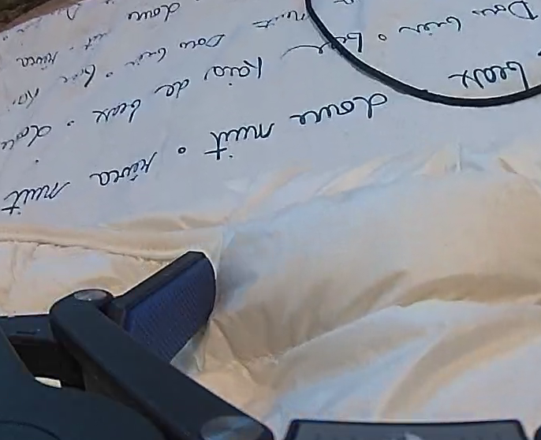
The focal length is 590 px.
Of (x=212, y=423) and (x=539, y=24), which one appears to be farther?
(x=539, y=24)

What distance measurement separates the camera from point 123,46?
43.8 cm

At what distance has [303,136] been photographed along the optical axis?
287 mm

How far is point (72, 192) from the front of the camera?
0.32 m

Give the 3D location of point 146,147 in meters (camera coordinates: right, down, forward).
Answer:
(-0.070, -0.038, 0.324)

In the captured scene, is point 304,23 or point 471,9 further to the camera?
point 304,23

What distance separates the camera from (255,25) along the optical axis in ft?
1.31

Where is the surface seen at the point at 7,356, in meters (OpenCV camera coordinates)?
(-0.041, 0.022, 0.083)

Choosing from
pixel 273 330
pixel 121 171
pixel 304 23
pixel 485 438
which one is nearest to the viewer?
pixel 485 438

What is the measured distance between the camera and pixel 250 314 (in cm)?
13.9

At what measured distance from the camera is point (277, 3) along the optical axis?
1.365 ft

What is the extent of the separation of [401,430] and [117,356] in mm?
42

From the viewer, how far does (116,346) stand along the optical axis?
87mm

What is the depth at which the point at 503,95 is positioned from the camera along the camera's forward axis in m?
0.26

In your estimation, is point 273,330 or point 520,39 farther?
point 520,39

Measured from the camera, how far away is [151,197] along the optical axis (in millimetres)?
289

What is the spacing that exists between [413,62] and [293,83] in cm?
6.8

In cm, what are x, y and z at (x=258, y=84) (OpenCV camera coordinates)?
(-0.8, -7.7, 33.3)

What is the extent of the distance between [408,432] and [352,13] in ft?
1.12

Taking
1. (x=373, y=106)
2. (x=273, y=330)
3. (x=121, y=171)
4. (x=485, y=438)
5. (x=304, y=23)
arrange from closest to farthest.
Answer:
(x=485, y=438) → (x=273, y=330) → (x=373, y=106) → (x=121, y=171) → (x=304, y=23)

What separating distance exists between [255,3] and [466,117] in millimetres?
229

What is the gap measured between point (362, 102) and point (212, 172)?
8.3 centimetres

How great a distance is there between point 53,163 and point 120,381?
293 millimetres
